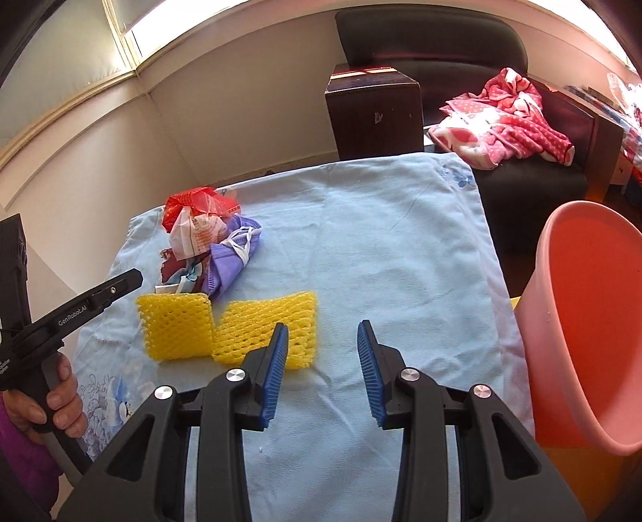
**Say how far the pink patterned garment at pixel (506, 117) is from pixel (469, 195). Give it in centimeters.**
52.2 centimeters

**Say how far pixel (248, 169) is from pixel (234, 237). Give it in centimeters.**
124.9 centimeters

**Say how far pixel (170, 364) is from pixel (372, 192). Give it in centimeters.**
26.6 centimeters

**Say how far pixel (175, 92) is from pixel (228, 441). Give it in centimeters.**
143.2 centimeters

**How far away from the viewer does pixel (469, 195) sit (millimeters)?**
224 millimeters

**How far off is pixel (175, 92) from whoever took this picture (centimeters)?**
86.4 centimeters

